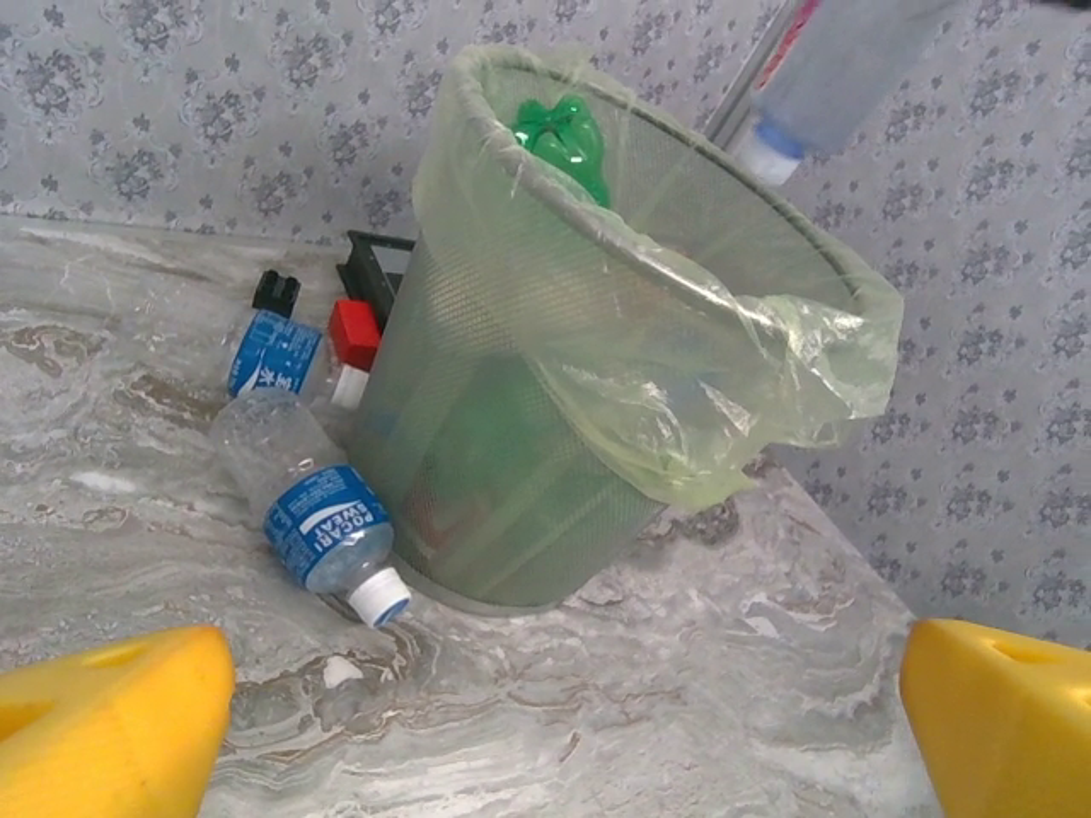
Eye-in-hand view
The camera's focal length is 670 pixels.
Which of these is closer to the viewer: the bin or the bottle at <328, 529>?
the bin
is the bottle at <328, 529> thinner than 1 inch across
no
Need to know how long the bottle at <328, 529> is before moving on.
6 inches
